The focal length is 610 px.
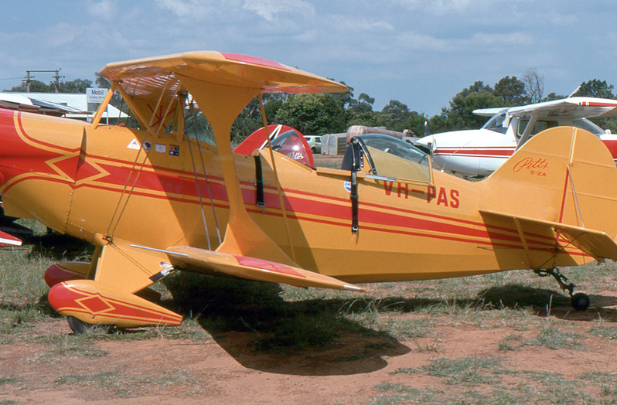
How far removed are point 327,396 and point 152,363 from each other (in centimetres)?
151

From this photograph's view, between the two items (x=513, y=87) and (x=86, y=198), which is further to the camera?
(x=513, y=87)

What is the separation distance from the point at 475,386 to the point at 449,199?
2457 mm

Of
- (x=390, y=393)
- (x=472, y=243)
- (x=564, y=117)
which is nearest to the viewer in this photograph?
(x=390, y=393)

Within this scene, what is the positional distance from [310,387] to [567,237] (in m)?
3.79

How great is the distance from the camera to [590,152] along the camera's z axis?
7.08m

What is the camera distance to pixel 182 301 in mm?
7003

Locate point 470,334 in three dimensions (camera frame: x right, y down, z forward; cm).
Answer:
(160, 130, 614)

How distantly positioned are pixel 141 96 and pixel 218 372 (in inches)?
114

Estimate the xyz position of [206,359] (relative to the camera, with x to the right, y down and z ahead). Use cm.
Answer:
(-87, 134, 515)

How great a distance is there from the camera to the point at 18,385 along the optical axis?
437 centimetres

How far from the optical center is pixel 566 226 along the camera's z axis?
6.45 metres

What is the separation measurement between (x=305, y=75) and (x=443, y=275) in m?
3.04

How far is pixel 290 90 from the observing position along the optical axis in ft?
17.9

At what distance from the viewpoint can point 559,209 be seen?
274 inches

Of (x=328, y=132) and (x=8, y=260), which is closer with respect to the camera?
(x=8, y=260)

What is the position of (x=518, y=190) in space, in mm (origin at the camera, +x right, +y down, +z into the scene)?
(2341, -134, 6963)

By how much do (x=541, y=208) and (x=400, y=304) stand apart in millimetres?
1904

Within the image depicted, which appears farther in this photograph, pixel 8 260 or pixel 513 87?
pixel 513 87

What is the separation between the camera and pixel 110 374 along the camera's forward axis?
4.62 metres

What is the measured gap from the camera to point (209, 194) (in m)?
5.88

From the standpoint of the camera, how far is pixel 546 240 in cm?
689

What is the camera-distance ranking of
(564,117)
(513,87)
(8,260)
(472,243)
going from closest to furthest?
(472,243)
(8,260)
(564,117)
(513,87)
